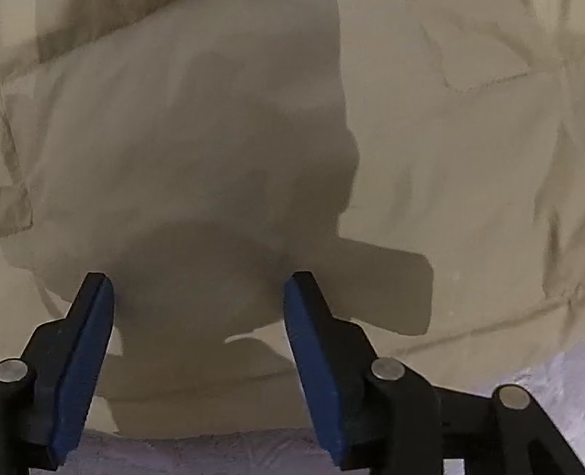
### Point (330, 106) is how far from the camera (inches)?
4.6 in

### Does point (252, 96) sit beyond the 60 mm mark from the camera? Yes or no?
Yes

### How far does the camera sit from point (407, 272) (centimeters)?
12.3 cm

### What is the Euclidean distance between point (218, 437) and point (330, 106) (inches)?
5.0 in

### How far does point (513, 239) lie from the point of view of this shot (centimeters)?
11.7 cm

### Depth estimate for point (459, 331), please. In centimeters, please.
12.6 cm

